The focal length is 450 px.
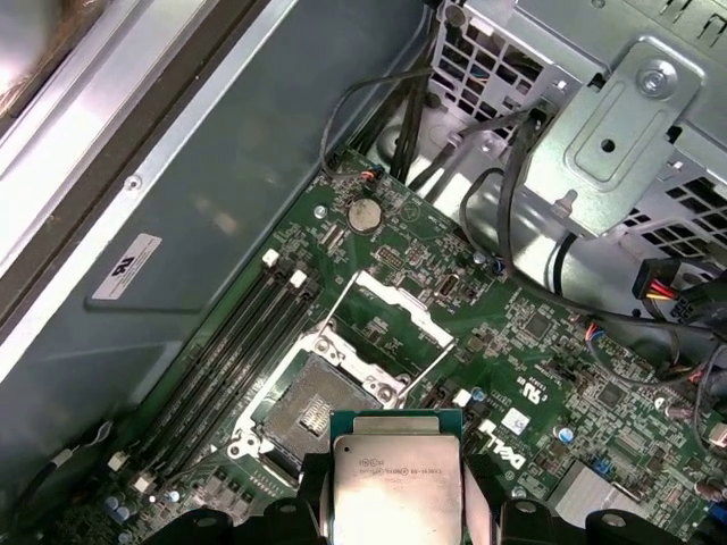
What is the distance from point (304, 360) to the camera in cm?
27.0

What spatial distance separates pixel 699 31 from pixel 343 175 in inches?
7.17

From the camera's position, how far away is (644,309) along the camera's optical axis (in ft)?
0.915

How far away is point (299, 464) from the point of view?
265 mm

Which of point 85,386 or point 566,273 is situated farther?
point 566,273

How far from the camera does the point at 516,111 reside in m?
0.245

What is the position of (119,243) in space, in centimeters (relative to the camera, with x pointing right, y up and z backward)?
(-8.3, 1.2, -15.3)

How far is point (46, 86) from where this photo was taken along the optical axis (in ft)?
1.034

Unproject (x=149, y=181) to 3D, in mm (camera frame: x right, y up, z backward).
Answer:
(-61, 28, -129)

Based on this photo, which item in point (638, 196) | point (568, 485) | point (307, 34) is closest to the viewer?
point (307, 34)

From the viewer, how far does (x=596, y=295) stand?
0.281 metres

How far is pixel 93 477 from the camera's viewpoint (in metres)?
0.272

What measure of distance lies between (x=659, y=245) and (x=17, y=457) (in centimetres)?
35.2

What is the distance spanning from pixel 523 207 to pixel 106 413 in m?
0.280

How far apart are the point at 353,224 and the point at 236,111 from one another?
5.06 inches

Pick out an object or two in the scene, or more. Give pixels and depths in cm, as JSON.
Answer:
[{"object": "cpu cover", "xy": [406, 303], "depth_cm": 27.2}]

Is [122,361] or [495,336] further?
[495,336]

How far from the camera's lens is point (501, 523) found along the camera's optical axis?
10.3 centimetres
